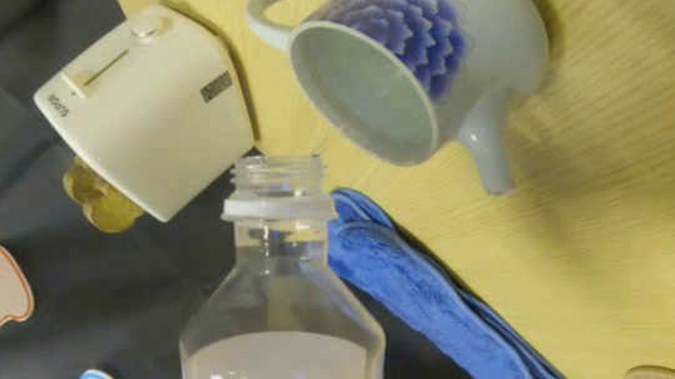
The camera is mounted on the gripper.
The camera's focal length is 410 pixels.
Of the spot at x=213, y=85 and the spot at x=286, y=267, which has the smaller depth?
spot at x=286, y=267
How far does the spot at x=548, y=98 lie from the point of view of this shot in cm? Just the number.
15.8
Given 4.6 centimetres, is the spot at x=207, y=324 nearer the camera than that?
No
Is the spot at x=340, y=331 more than 16 centimetres from where the picture was taken?
No
What's the range from the camera to the spot at x=304, y=202 in cm? Just the number.
10.8
Along the viewing direction, how far away is the spot at x=497, y=24 in cm? Just the number.
10.8
